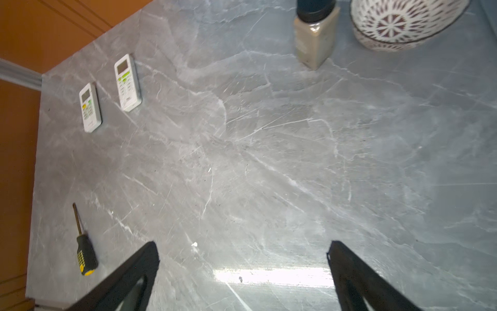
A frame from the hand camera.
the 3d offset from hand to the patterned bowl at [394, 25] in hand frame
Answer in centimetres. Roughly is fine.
Right 21 cm, up 12 cm, forward 23 cm.

